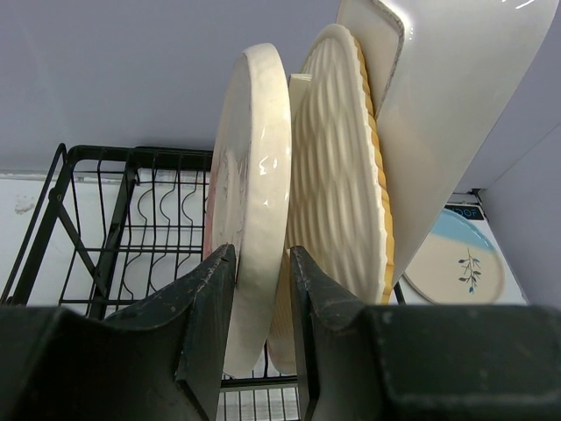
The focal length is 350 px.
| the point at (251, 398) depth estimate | 43.4 centimetres |
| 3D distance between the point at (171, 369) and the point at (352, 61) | 15.3 centimetres |
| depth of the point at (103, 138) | 54.5 centimetres |
